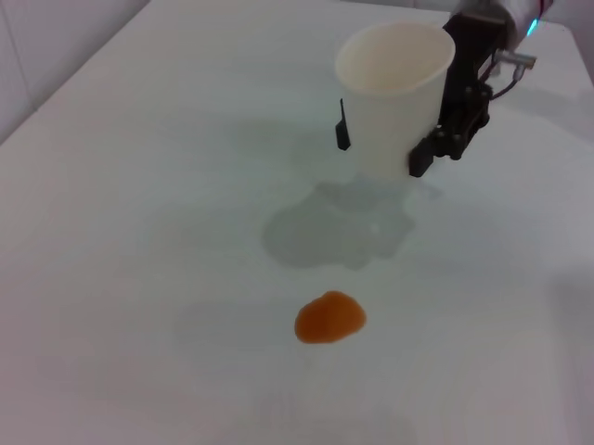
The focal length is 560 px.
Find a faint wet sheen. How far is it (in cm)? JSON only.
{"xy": [338, 232], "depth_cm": 47.3}
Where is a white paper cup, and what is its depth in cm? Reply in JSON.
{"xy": [390, 103], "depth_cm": 33.6}
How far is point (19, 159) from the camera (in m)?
0.530
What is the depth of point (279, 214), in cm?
48.7
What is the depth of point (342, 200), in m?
0.504
